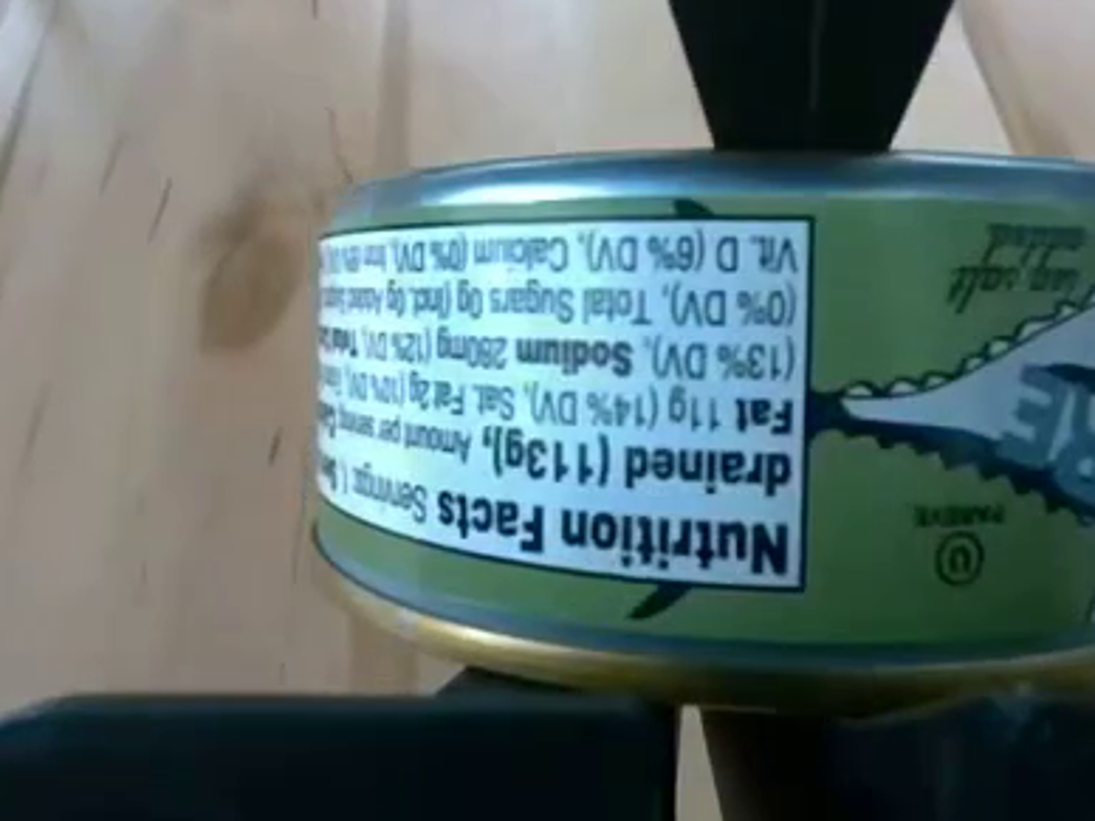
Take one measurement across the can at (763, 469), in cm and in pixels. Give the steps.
True span: about 3.3 cm
Edges: (758, 707), (771, 157)
Apparent span = sqrt((771 - 758)^2 + (707 - 157)^2) = 550 px
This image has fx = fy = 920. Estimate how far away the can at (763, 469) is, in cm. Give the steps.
Distance from the camera = focal length * true span / apparent span = 920 * 3.3 / 550 = 5.5 cm
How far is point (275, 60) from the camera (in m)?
0.20
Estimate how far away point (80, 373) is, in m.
0.16
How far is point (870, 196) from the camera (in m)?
0.05
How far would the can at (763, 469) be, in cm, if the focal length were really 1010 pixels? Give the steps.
Distance from the camera = focal length * true span / apparent span = 1010 * 3.3 / 550 = 6.1 cm
